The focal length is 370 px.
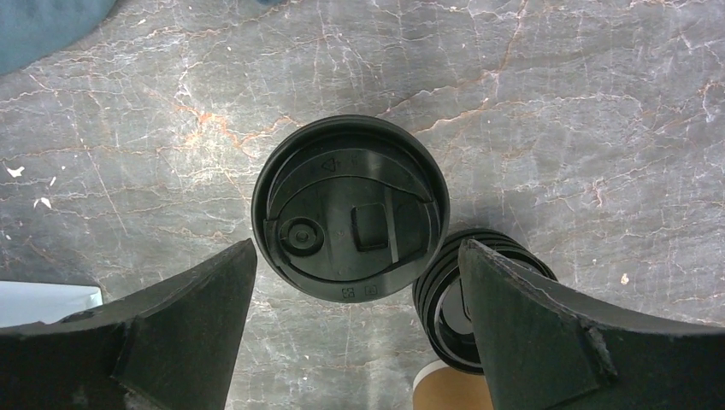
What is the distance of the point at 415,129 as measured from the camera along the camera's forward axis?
244mm

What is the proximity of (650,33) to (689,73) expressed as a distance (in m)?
0.041

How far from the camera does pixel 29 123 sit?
0.231 m

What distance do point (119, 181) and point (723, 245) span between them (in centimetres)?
45.3

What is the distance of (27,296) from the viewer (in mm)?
275

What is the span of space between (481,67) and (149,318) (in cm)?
22.6

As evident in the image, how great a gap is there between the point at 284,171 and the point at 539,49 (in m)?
0.183

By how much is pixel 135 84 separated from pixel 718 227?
1.404 ft

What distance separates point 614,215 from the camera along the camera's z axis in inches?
10.81

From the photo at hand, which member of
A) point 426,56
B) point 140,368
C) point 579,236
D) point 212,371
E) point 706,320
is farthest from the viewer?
point 706,320

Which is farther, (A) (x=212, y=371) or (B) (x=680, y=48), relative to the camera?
(B) (x=680, y=48)

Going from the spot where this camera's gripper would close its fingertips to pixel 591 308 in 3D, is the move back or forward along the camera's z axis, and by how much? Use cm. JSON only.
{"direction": "back", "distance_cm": 7.0}

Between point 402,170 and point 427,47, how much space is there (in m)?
0.119

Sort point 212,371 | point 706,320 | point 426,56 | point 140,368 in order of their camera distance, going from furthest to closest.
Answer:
point 706,320
point 426,56
point 212,371
point 140,368

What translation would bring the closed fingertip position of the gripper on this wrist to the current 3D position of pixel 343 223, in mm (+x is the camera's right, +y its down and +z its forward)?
(-6, -10, 4)

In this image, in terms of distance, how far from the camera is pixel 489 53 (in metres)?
0.229

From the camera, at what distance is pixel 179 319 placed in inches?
3.44

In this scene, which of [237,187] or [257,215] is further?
[237,187]

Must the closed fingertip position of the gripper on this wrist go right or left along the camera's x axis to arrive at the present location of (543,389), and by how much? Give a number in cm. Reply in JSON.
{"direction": "right", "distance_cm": 4.2}

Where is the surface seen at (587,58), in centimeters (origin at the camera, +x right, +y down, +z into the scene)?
(14.4, -9.4, 23.2)

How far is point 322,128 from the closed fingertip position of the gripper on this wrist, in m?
0.050

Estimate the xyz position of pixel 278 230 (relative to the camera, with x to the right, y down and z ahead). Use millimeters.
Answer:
(-34, 10, 153)

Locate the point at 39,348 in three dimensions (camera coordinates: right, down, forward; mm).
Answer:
(-43, 19, 49)

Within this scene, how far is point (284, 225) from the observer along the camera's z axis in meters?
0.153

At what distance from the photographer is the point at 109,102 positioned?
0.229 metres

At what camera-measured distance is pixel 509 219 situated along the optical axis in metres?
0.272
